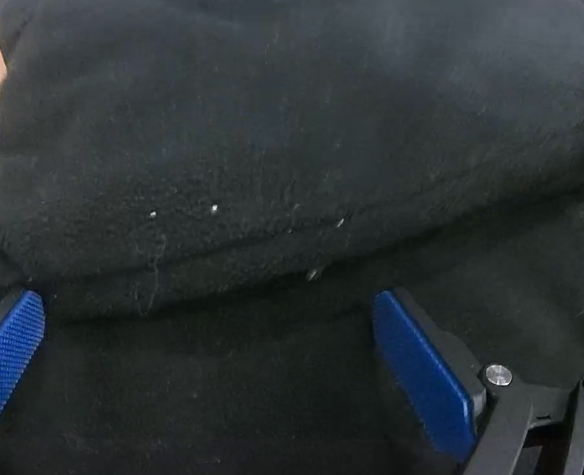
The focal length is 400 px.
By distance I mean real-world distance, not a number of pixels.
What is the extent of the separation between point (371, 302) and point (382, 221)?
29mm

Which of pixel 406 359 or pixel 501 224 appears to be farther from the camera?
pixel 501 224

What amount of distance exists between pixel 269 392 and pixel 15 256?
0.081 m

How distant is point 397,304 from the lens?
0.108m

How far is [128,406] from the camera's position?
10.0cm

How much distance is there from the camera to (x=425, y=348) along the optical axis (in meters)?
0.090

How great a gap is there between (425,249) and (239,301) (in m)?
0.064

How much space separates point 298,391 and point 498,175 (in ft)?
0.292

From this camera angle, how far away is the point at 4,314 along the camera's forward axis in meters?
0.081

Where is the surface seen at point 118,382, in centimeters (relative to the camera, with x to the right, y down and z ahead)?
(-4.8, 4.4, 10.3)

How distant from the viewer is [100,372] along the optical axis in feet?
0.337

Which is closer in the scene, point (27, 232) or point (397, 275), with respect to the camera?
point (27, 232)

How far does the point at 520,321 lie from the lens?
120 mm

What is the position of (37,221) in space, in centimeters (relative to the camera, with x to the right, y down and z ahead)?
(-6.8, -0.3, 9.2)

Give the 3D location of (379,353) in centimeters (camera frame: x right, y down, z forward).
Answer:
(2.7, 3.5, 11.6)

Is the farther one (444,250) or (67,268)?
(444,250)

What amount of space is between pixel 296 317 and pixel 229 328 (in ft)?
0.067

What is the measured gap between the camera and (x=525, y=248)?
13.5cm

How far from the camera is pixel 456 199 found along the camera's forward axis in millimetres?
113

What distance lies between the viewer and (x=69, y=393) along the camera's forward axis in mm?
97

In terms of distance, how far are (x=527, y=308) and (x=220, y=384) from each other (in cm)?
10.6
